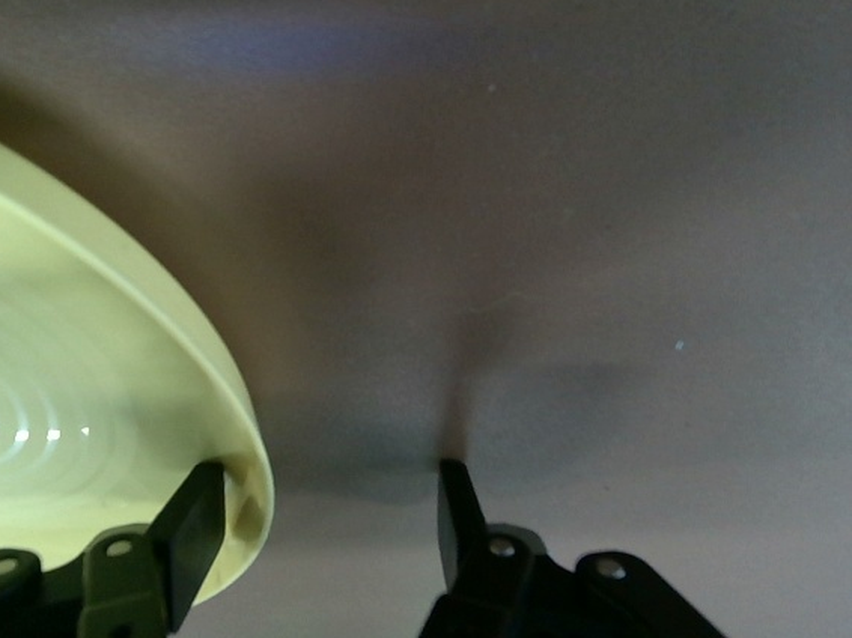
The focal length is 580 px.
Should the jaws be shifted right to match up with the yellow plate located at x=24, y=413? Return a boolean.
false

